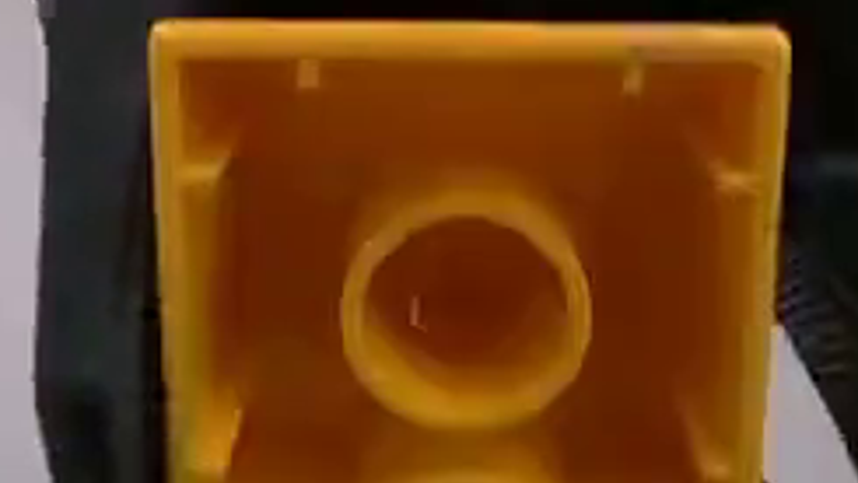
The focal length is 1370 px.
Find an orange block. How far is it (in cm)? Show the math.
Location: (471, 470)
Edge pixels: (169, 453), (761, 453)
Size in pixels = 761 - 169 = 592 px
Real size ≈ 3.1 cm
Distance from the camera = focal length * real size / size in pixels = 1370 * 3.1 / 592 = 7.2 cm
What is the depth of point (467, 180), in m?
0.071
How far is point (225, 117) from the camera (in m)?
0.071
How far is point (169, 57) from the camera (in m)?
0.068
